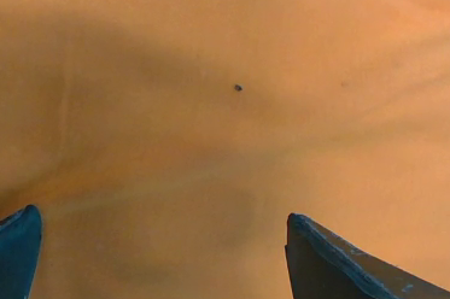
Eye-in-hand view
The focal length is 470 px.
| the orange cloth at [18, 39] lateral offset from the jaws | left 0.042m |
| sensor-to-orange cloth distance | 0.139m |
